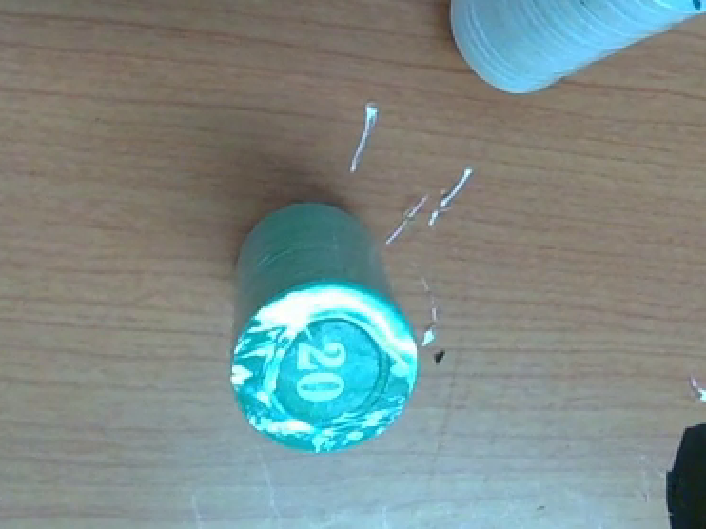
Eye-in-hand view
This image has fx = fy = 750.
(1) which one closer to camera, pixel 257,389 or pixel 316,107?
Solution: pixel 257,389
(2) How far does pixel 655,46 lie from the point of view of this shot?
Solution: 8.5 inches
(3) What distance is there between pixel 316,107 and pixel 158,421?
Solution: 3.8 inches
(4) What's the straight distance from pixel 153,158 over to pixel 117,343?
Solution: 2.0 inches
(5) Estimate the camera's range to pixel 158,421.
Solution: 8.0 inches
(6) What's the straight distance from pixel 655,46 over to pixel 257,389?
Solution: 6.1 inches
